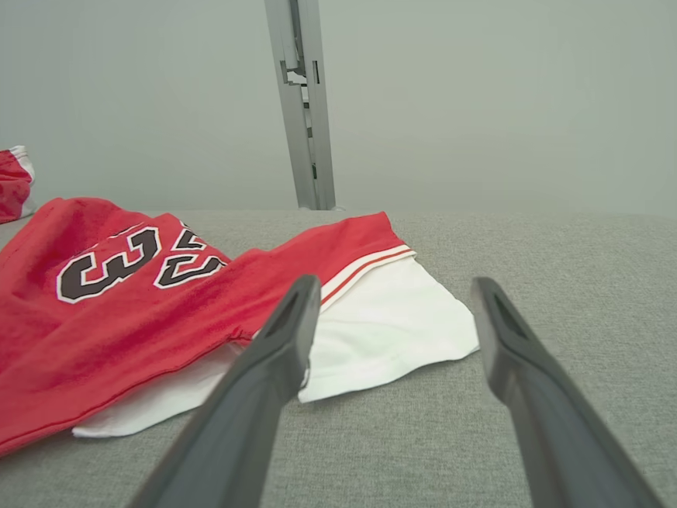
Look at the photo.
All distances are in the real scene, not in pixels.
point-to-point distance pixel (626, 145)–pixel (16, 292) ... 843 millimetres.
pixel (597, 397) distance from lens ... 203 millimetres.
shallower of pixel (630, 80) and pixel (68, 464) ... Pixel (68, 464).
pixel (16, 292) depth ... 276 millimetres.
pixel (626, 145) distance from lens ... 627 millimetres.
pixel (178, 378) depth estimate ... 240 millimetres.
pixel (56, 184) observed depth ... 820 millimetres.
